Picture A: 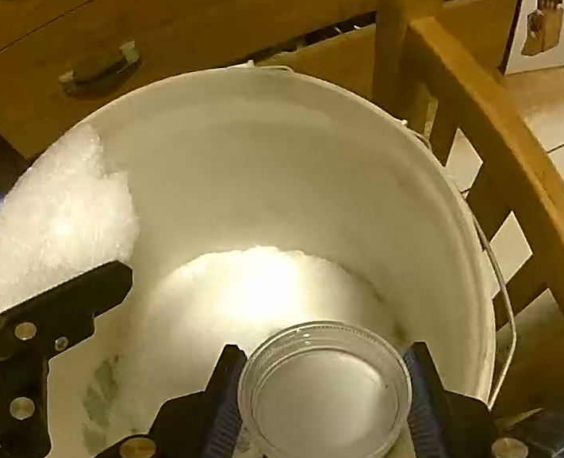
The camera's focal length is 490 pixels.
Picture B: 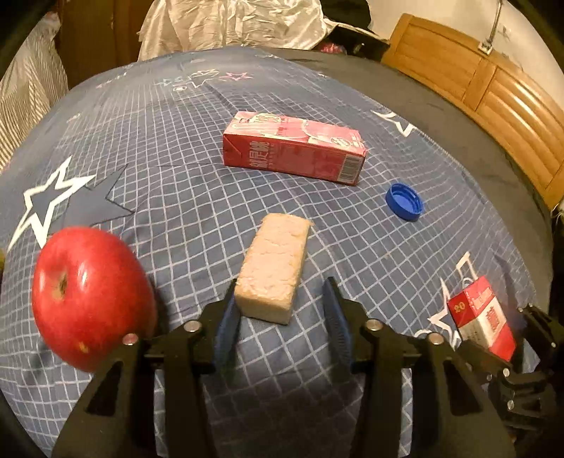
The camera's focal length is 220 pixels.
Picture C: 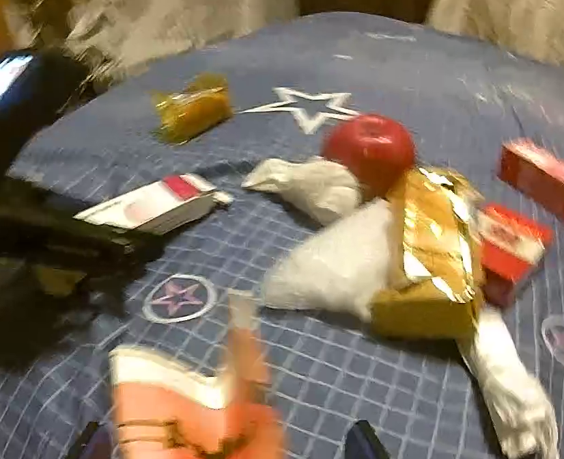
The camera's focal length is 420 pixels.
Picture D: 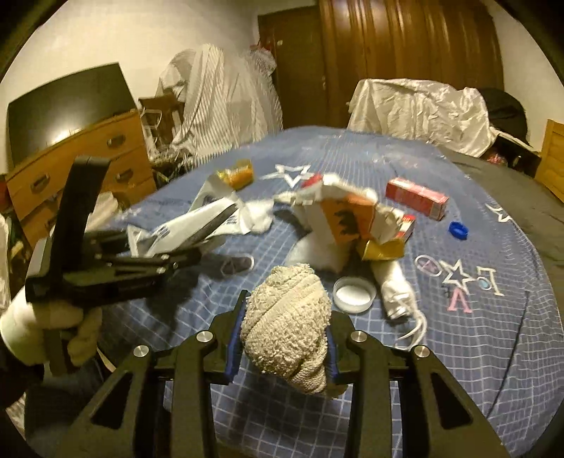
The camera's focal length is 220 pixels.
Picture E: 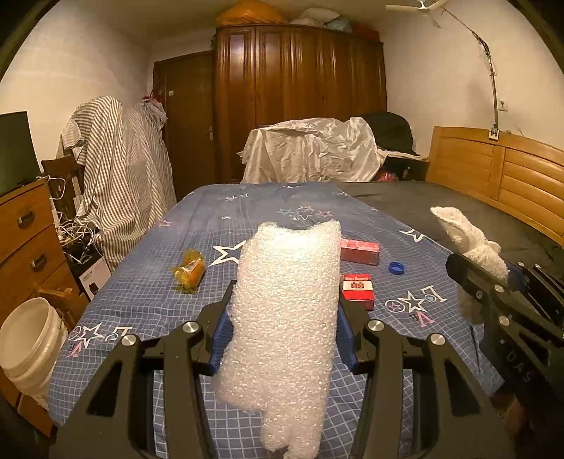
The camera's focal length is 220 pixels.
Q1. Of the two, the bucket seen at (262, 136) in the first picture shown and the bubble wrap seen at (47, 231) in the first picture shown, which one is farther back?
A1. the bucket

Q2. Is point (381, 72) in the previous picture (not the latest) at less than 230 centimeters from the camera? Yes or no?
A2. yes

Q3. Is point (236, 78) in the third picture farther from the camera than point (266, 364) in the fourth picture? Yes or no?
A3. yes

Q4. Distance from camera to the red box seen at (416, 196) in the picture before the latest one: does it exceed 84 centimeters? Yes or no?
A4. no

